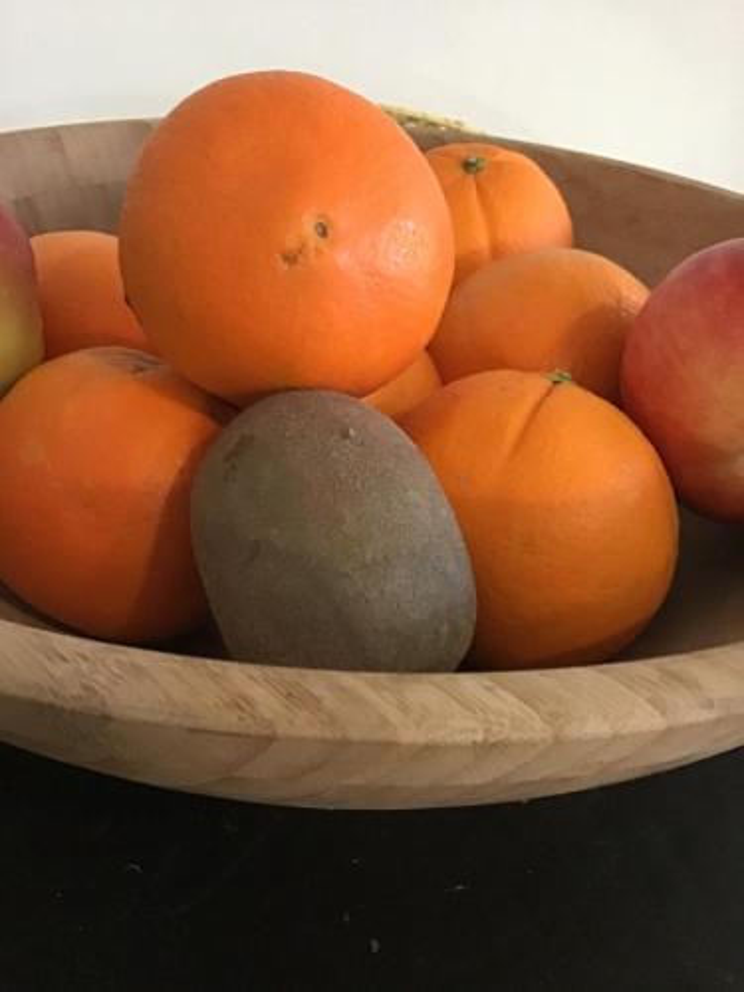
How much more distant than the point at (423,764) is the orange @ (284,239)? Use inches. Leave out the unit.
2.9
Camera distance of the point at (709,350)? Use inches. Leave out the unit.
20.0
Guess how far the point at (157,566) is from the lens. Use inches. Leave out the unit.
19.4
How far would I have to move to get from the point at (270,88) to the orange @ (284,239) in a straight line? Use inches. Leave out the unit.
1.7
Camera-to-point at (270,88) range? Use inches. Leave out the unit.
19.0
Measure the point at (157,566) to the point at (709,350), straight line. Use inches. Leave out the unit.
6.0
